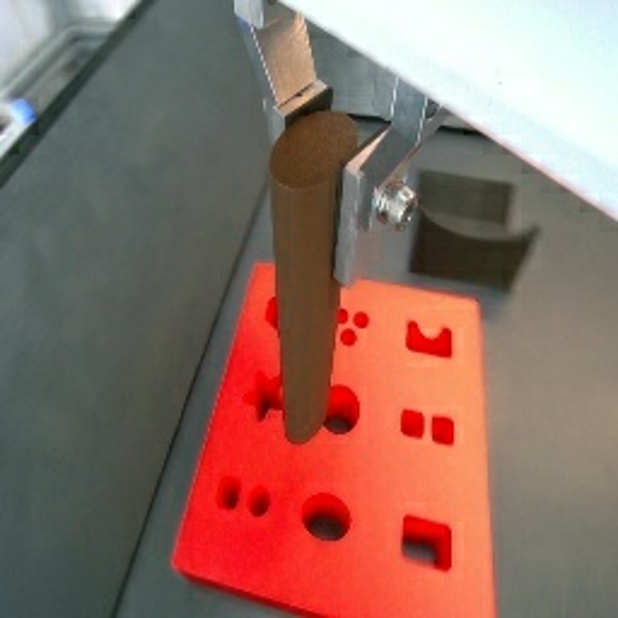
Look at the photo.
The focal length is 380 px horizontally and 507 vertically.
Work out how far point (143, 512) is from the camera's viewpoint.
34.0 cm
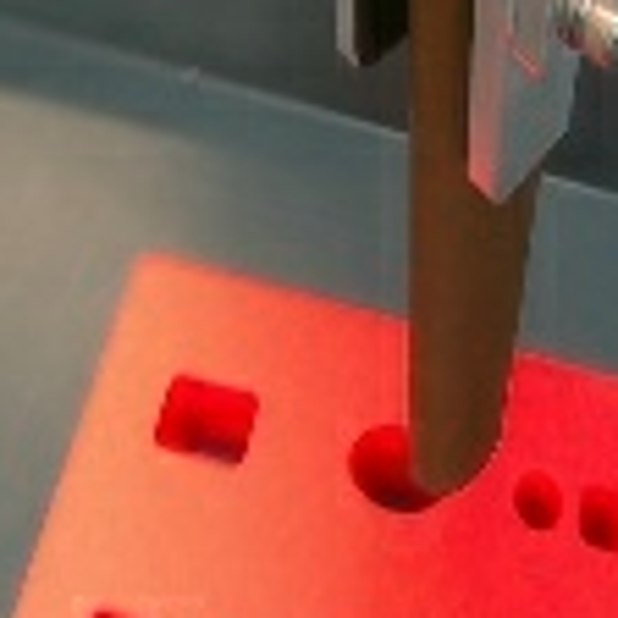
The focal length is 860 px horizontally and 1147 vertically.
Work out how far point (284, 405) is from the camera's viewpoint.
34.2 cm
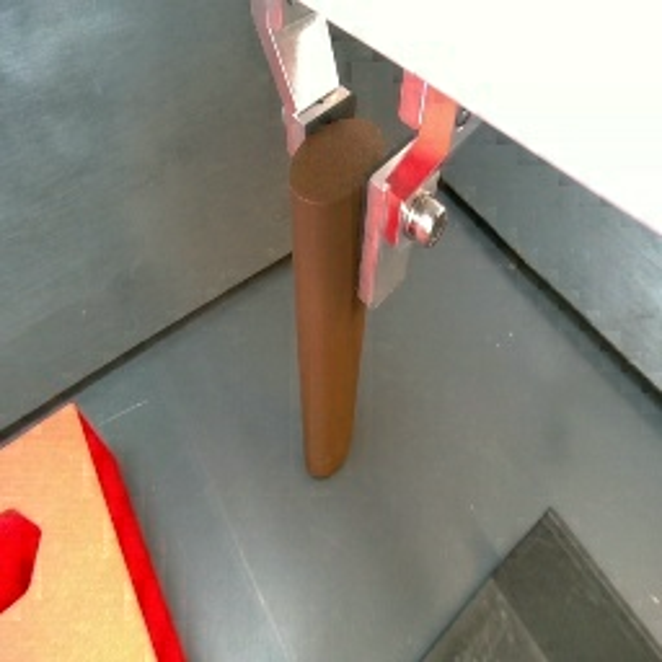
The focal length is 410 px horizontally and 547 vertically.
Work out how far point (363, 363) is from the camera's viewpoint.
27.4 cm
